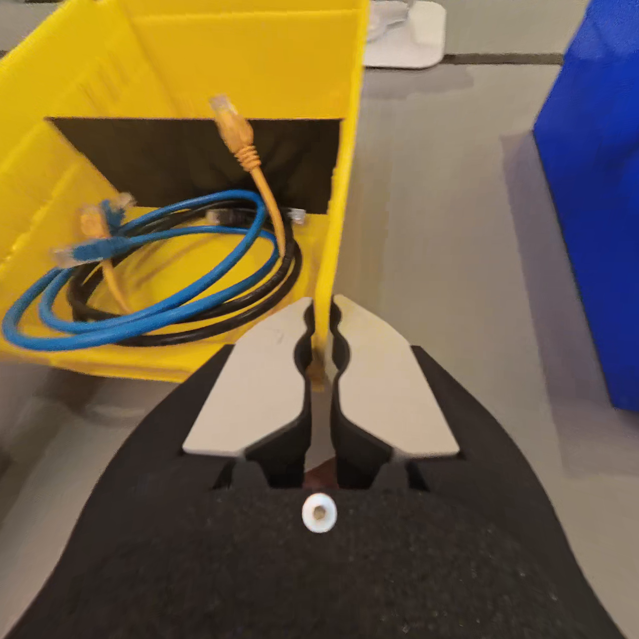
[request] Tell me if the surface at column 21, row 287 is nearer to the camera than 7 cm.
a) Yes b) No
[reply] b
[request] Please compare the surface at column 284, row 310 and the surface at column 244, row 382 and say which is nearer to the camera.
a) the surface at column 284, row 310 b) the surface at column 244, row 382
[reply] b
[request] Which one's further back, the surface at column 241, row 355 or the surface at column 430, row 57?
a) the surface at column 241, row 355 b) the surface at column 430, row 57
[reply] b
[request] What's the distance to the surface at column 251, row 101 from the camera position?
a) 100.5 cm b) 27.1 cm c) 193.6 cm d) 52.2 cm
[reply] b
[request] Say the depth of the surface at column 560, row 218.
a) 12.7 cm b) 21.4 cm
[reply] b
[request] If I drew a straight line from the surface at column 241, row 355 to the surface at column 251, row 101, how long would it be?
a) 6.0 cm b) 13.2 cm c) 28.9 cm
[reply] c
